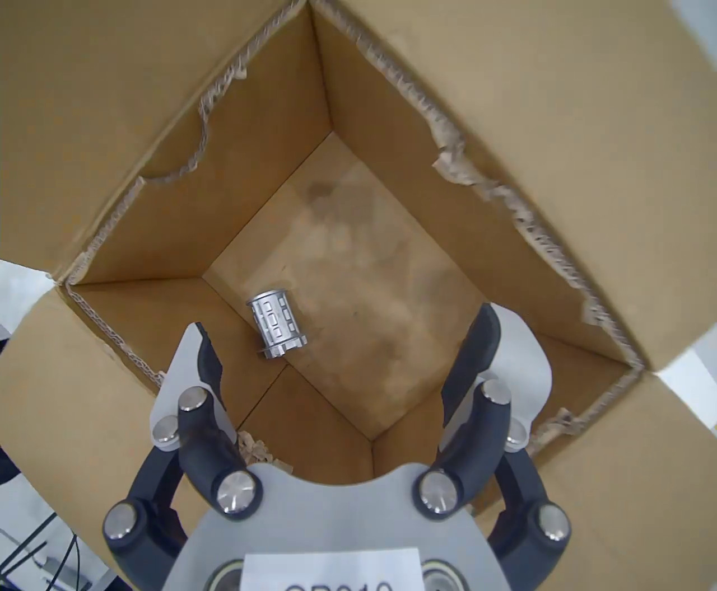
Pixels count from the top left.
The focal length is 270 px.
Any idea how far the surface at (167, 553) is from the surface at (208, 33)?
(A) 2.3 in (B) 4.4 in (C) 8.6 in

C

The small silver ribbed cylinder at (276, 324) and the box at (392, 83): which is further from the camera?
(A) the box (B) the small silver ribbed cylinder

B

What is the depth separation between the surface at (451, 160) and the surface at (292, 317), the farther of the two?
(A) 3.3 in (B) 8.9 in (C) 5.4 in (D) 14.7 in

C

